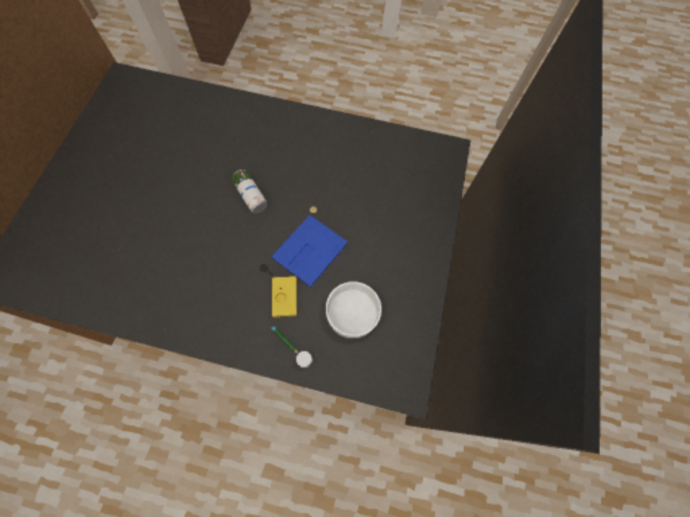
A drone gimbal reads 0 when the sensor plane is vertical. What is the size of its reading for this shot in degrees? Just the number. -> 68
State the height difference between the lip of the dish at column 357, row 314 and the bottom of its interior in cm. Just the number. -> 5
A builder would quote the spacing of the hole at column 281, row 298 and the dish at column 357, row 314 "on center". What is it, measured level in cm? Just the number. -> 20
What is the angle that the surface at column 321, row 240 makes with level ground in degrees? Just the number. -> 0
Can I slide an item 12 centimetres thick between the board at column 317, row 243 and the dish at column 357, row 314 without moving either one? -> No
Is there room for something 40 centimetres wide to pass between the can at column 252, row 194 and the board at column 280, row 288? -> No
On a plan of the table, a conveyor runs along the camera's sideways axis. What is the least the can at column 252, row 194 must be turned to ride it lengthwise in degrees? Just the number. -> 57
